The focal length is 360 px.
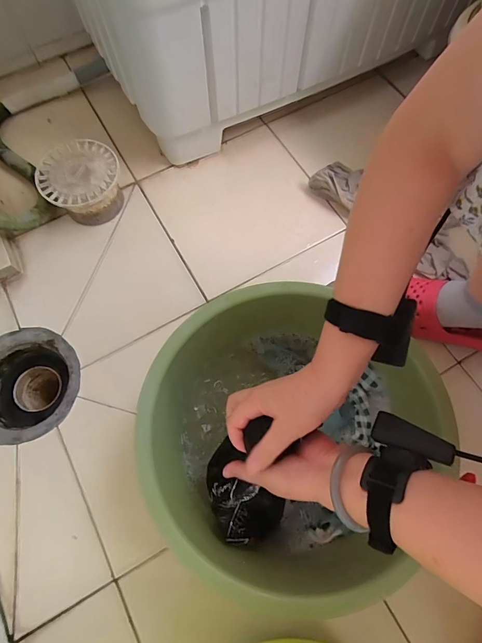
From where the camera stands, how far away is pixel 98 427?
56.5 cm

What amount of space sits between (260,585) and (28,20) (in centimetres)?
115.0

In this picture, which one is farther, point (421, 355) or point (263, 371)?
point (263, 371)

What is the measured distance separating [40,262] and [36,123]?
36.9cm

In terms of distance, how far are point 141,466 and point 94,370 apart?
0.770 ft

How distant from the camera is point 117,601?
18.82 inches

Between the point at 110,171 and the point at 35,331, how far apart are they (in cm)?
30.8

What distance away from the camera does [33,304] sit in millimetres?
656

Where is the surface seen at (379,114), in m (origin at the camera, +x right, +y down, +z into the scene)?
(0.333, -0.499, 0.872)

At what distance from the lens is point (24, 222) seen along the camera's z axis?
2.112 ft

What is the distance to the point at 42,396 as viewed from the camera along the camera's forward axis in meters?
0.715

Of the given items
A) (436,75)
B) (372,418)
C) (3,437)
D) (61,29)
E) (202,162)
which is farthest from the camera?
(61,29)

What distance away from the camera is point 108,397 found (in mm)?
583

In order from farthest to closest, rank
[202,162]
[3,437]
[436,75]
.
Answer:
[202,162]
[3,437]
[436,75]

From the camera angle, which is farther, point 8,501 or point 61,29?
point 61,29

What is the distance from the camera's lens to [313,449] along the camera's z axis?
364mm

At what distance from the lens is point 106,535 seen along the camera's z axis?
1.675 feet

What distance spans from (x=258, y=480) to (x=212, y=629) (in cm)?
24.5

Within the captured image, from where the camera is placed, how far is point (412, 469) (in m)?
0.312

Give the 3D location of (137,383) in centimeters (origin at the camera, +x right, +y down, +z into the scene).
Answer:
(-16.9, 10.1, 59.3)

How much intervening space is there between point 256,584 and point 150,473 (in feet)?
0.521

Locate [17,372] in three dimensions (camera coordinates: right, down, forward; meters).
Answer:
(-0.405, 0.093, 0.658)

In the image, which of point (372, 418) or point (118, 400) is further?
point (118, 400)
